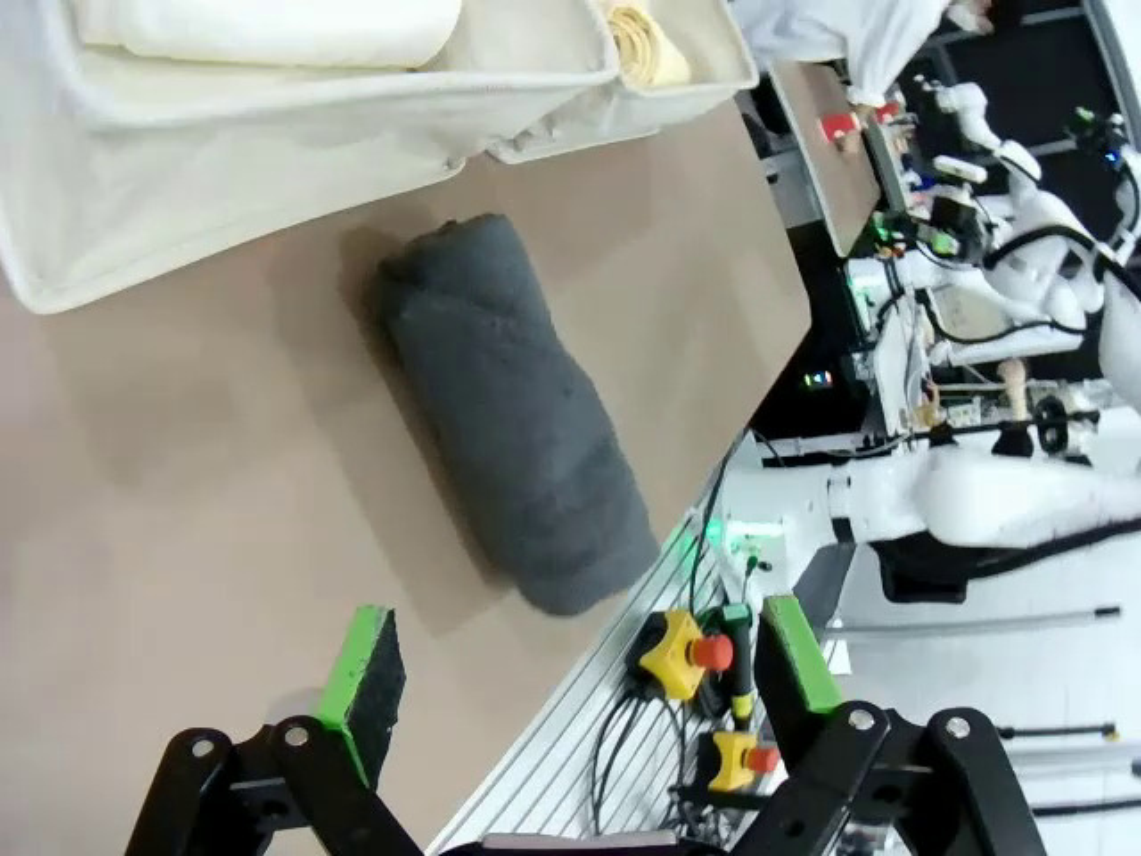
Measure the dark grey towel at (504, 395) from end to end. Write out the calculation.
Real size ≈ 20.5 cm
Edges: (431, 234), (597, 599)
Size in the image = √((597 − 431)² + (599 − 234)²) = 401 px
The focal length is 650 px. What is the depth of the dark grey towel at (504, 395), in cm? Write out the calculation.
Distance = focal length × real size ÷ size in the image = 650 × 20.5 ÷ 401 = 33.2 cm
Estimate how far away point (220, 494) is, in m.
0.254
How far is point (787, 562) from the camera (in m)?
0.886
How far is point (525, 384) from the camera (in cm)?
31.0
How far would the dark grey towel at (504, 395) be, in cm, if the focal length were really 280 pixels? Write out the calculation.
Distance = focal length × real size ÷ size in the image = 280 × 20.5 ÷ 401 = 14.3 cm
